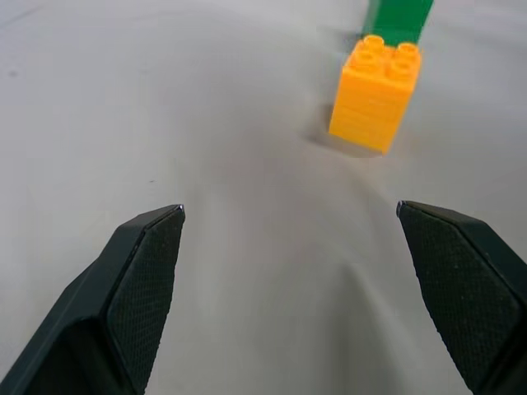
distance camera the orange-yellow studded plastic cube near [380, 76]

It's roughly 139 mm from the lens.

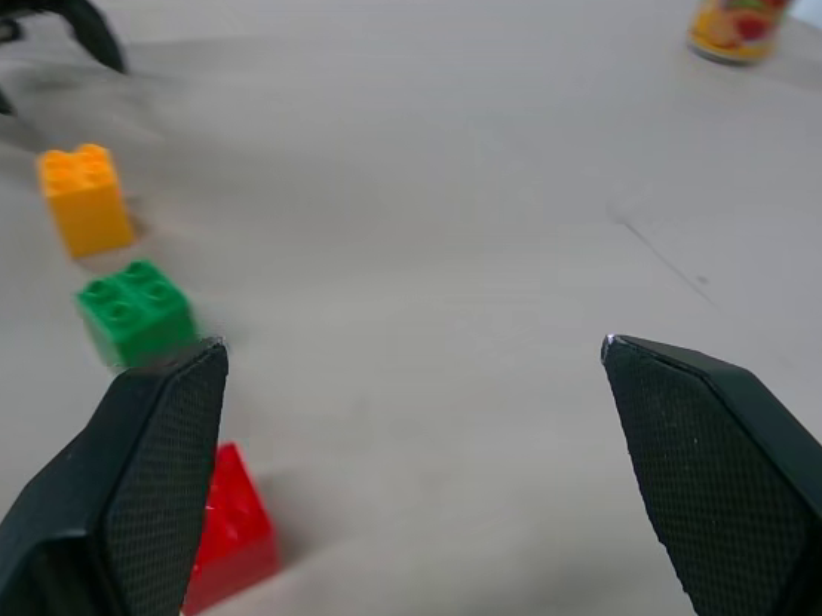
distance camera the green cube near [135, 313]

It's roughly 207 mm from the lens.

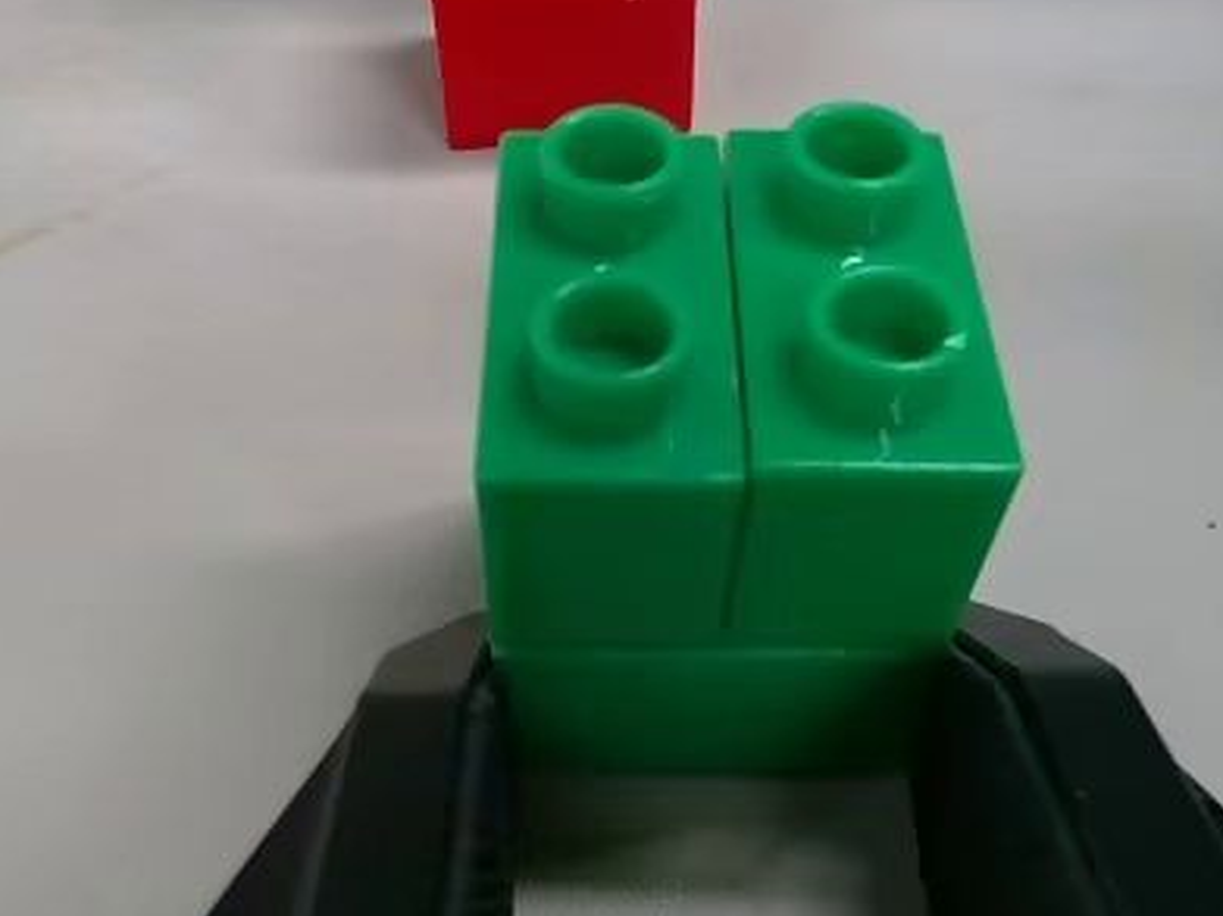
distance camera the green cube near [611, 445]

It's roughly 76 mm from the lens.

